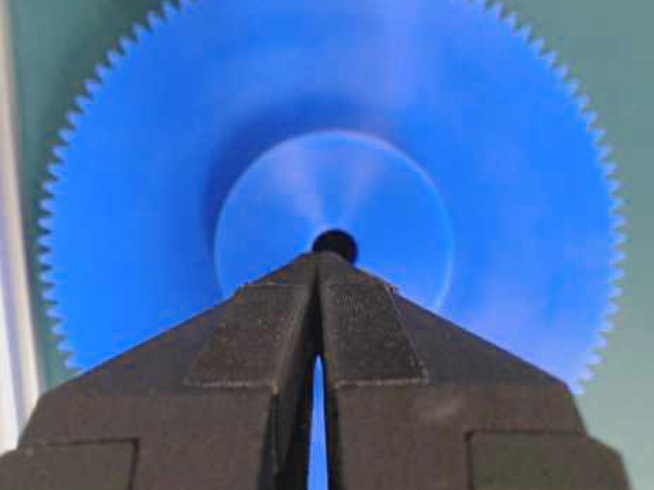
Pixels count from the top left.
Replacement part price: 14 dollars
[request] How far does the camera sit from the spot at pixel x=388, y=414 in centimeters? Round it. Digits only.
[reply] 9
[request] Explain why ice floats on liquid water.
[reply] Ice floats because it is less dense than liquid water.
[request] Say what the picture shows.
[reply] The picture shows a dark two-jawed gripper in front of a blue toothed gear on a green surface.
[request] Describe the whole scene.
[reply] A blue gear with many small teeth around its rim and a raised round hub lies on a green surface. The dark jaws of a gripper reach in from the bottom, with their tips near the black hole at the gear's center. A pale strip runs along the left edge of the view.
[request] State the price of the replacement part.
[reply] 14 dollars
[request] What depth does the camera see the gear at x=446, y=86 at in centimeters? Round it. Digits only.
[reply] 24
[request] Give me the range from the camera to the spot at pixel x=577, y=344. In centimeters, please. Round it. Digits only.
[reply] 25
